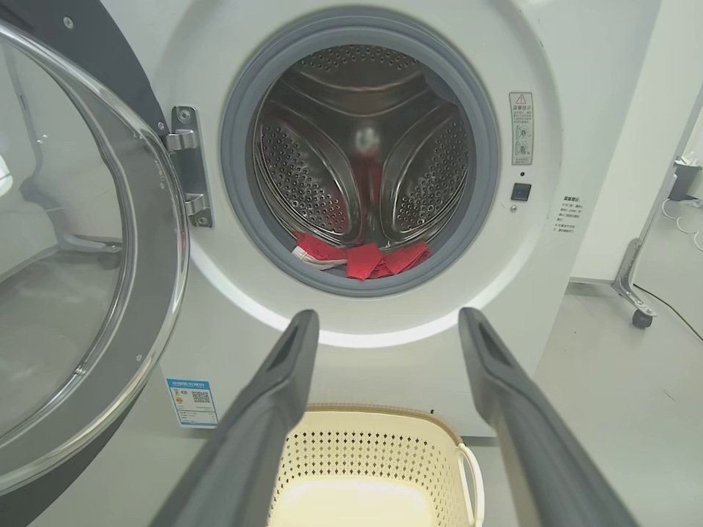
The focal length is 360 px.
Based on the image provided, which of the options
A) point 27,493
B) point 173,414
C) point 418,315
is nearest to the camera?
point 27,493

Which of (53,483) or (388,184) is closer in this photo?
(53,483)

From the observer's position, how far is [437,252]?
0.449 metres

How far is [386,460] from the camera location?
1.691ft

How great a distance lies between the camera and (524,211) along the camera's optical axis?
41.9cm

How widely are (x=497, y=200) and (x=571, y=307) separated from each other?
0.848 meters

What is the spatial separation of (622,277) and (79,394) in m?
1.322

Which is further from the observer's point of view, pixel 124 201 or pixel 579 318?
pixel 579 318

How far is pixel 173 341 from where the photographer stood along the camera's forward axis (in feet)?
1.672

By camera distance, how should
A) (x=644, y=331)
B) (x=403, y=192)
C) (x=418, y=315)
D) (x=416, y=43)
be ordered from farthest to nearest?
(x=644, y=331)
(x=403, y=192)
(x=418, y=315)
(x=416, y=43)

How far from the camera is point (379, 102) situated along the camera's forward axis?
627mm

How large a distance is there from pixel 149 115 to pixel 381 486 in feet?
1.798

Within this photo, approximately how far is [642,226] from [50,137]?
4.253ft

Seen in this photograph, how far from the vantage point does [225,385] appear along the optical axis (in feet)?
1.782

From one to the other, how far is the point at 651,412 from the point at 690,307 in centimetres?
67.6

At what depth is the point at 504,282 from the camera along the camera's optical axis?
0.448 m

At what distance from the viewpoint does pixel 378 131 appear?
2.185 feet

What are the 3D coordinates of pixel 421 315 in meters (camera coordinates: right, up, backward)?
(0.097, -0.075, -0.494)

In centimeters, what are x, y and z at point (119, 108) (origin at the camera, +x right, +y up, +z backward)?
(-14.7, 9.8, -23.2)

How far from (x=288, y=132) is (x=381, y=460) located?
55.9cm

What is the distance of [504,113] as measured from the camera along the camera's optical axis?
0.372 m

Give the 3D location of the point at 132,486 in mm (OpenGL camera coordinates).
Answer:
(-315, -323, -533)

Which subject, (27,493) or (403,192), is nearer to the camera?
(27,493)
